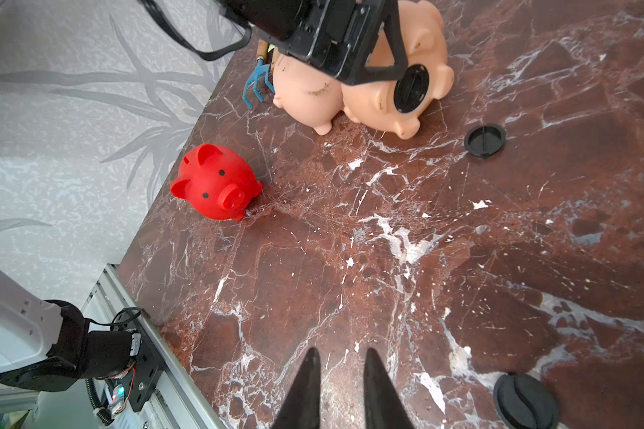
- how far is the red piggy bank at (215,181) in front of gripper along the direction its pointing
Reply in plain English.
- Along where the gripper points, the separation between its tips and the red piggy bank at (215,181) is 10.1 inches.
